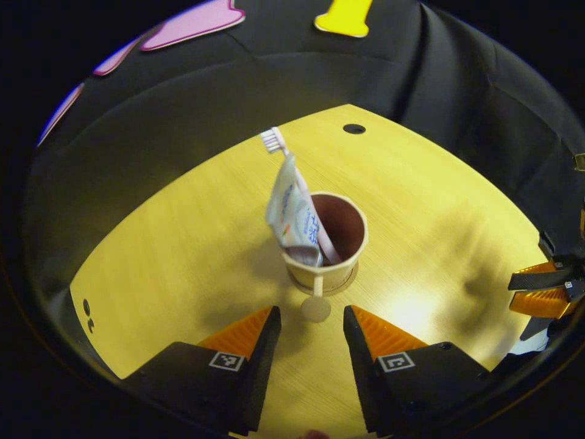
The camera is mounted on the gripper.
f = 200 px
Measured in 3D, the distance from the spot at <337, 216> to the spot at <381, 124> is 42.4 cm.
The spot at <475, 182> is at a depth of 28.4 cm.
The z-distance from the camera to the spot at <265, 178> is 32.6 cm.
